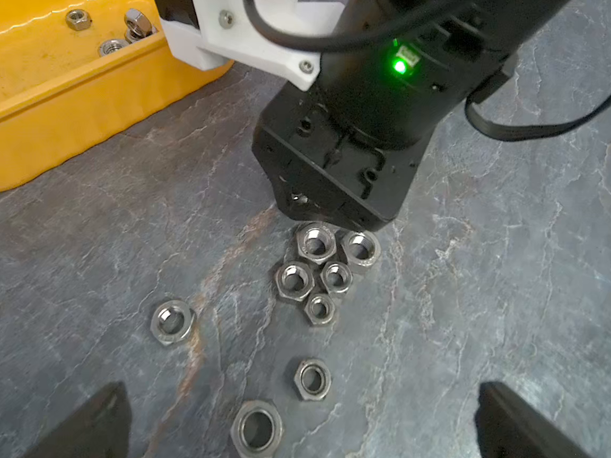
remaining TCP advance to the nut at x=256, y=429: 4.9 cm.
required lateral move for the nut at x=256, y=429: Left.
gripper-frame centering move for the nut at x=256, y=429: 2.1 cm to the left, then 9.0 cm down.
